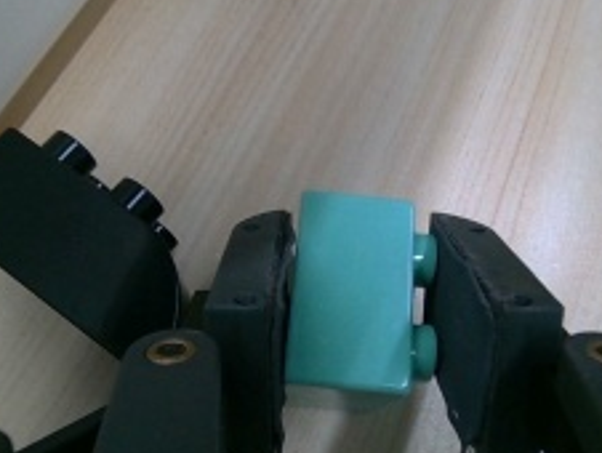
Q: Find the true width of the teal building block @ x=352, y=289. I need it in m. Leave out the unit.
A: 0.017
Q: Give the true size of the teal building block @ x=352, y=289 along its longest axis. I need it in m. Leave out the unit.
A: 0.029
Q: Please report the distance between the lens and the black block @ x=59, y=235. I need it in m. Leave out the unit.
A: 0.092
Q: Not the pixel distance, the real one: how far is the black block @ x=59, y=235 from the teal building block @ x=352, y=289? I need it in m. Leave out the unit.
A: 0.048
